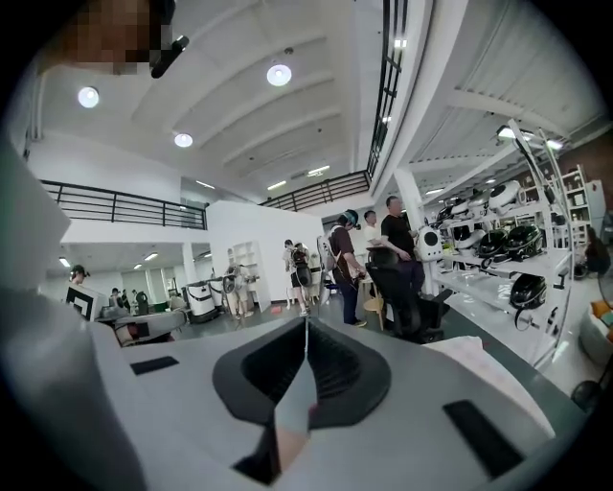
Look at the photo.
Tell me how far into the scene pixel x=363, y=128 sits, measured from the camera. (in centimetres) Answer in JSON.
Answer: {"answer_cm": 410.8}
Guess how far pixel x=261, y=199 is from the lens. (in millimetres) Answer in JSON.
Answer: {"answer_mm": 8312}
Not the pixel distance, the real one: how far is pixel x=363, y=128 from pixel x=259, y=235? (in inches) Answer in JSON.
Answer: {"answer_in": 203.1}
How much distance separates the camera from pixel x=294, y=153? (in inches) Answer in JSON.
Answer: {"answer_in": 245.0}
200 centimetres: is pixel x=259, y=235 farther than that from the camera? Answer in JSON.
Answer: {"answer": true}
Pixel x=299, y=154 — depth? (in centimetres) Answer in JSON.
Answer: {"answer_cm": 638.7}
